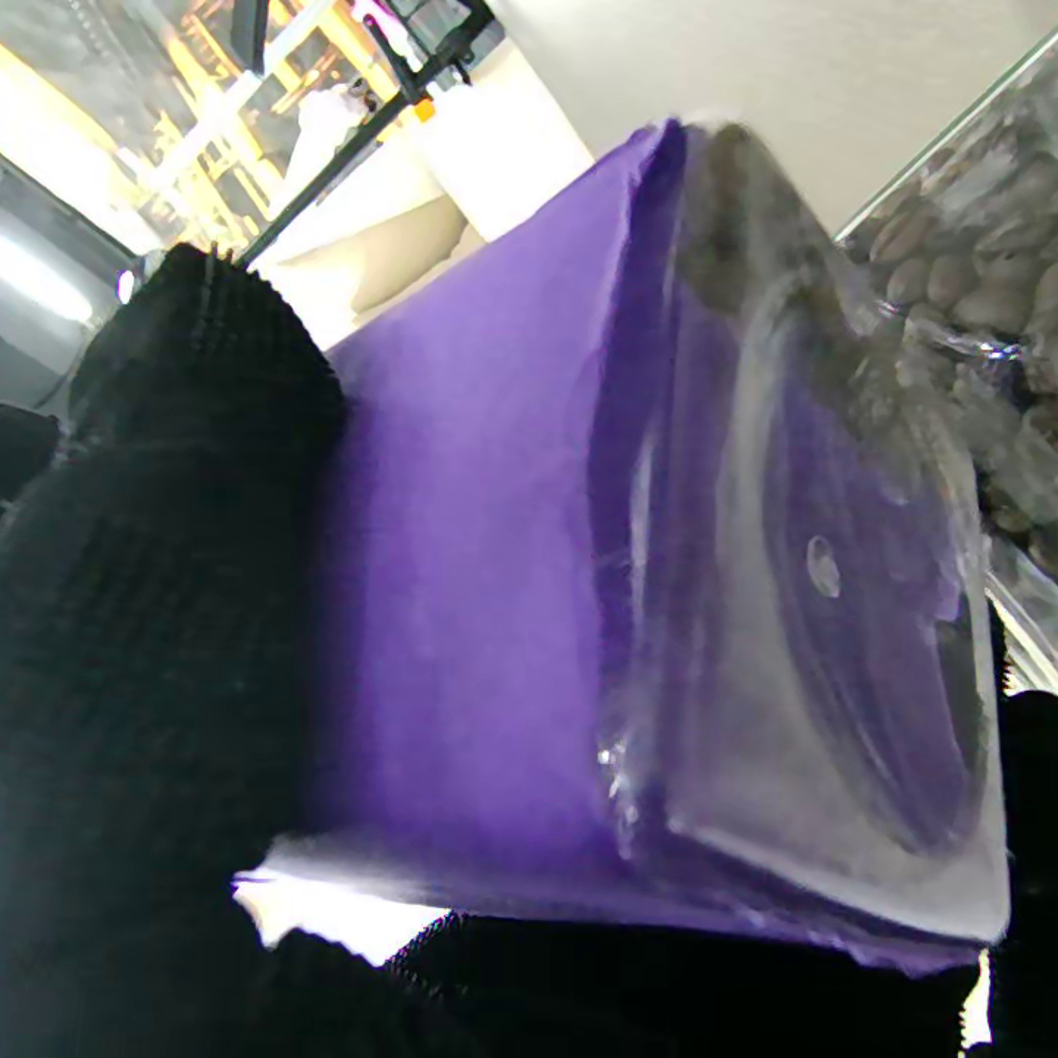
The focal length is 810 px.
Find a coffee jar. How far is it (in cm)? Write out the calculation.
Pixel: (503, 588)
Endpoints: (631, 924), (733, 125)
Span in the image = sqrt((733 - 631)**2 + (924 - 125)**2) = 805 px
Actual span ~ 6.4 cm
Depth = focal length * actual span / span in the image = 810 * 6.4 / 805 = 6.4 cm
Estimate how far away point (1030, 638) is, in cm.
12.4
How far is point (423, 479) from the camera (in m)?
0.067
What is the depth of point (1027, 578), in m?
0.120
